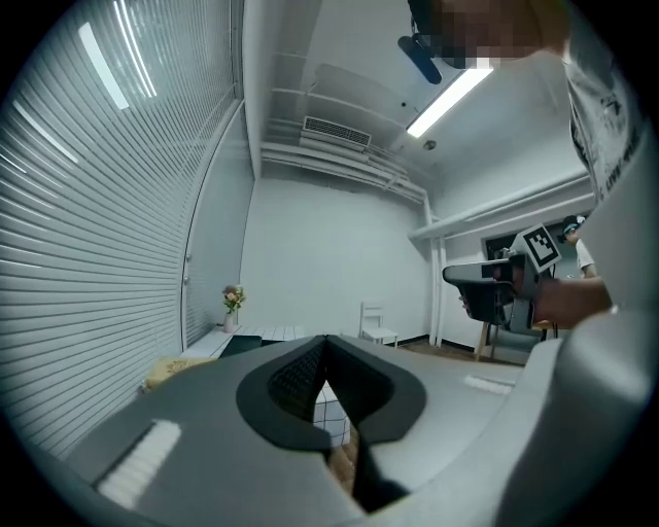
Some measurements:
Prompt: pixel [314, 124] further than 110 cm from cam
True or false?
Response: True.

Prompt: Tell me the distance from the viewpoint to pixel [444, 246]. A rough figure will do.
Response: 241 cm.

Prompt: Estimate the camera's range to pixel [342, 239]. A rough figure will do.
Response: 236 cm.

